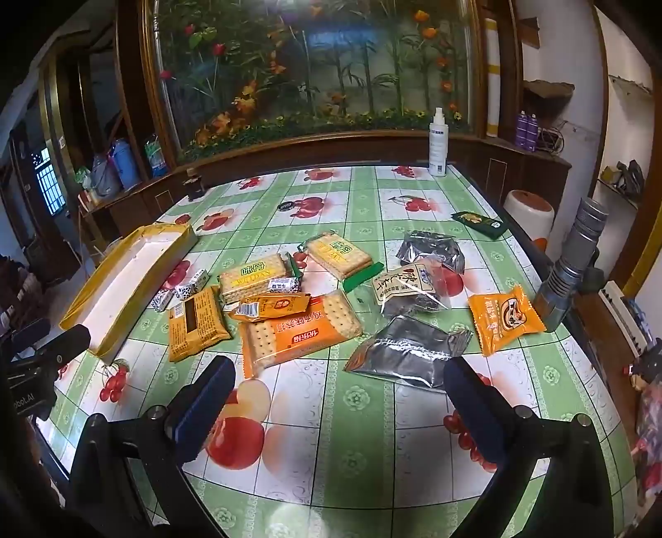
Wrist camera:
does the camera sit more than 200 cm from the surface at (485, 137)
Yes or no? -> No
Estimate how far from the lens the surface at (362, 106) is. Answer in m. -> Approximately 1.088 m
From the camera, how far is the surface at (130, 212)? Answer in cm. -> Approximately 122.3 cm
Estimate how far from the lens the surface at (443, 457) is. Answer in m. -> Approximately 0.154 m
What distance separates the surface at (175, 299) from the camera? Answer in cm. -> Approximately 32.2 cm
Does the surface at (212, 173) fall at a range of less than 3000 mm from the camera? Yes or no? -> Yes
